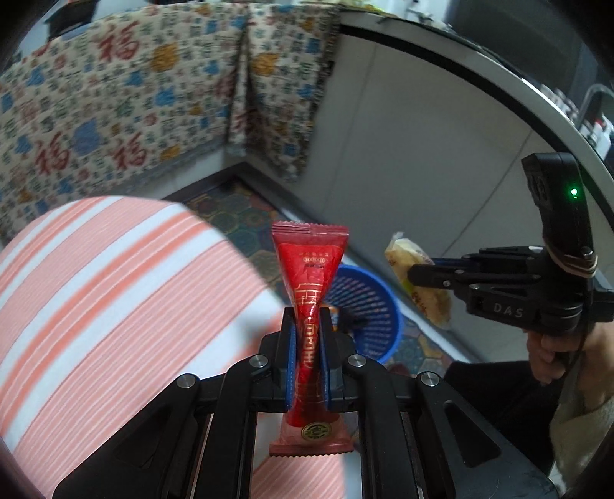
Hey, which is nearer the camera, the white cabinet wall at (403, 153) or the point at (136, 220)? point at (136, 220)
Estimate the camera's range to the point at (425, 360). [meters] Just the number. 0.634
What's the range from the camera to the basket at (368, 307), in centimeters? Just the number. 56.0
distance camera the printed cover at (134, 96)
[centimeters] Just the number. 36.5
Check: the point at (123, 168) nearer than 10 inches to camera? No.
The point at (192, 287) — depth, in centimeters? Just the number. 22.2
